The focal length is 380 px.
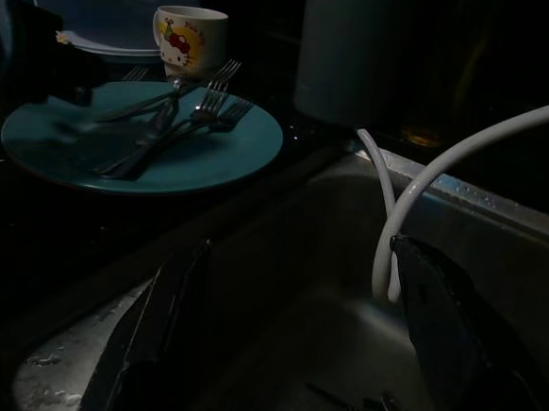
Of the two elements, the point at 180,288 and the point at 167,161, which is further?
the point at 167,161

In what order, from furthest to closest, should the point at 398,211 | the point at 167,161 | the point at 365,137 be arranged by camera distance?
the point at 365,137 > the point at 167,161 > the point at 398,211

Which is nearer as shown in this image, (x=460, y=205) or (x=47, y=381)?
(x=47, y=381)

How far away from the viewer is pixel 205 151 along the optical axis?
0.319m

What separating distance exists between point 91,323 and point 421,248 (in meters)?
0.187

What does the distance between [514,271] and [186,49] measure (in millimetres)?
421

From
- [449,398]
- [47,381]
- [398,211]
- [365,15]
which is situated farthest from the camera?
[365,15]

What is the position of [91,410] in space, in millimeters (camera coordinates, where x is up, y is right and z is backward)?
(-32, -28, -59)

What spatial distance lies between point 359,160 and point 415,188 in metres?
0.176

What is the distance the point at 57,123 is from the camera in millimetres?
307

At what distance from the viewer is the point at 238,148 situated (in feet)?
1.071

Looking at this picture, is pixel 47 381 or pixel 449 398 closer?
pixel 449 398

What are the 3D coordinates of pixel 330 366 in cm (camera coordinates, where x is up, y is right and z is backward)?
(-17.7, 6.2, -42.3)

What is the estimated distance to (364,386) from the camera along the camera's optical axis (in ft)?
1.350

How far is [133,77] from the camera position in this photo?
44.5cm

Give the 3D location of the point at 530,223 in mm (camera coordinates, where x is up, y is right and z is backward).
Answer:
(-17, 237, -350)

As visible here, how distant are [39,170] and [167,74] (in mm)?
284

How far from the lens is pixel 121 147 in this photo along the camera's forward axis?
305 mm

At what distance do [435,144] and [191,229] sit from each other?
281 millimetres

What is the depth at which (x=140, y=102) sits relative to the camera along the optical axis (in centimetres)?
36.6

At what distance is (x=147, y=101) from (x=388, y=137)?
0.255m

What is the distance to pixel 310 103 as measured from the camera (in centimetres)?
41.9

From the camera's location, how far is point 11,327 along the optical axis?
0.185m
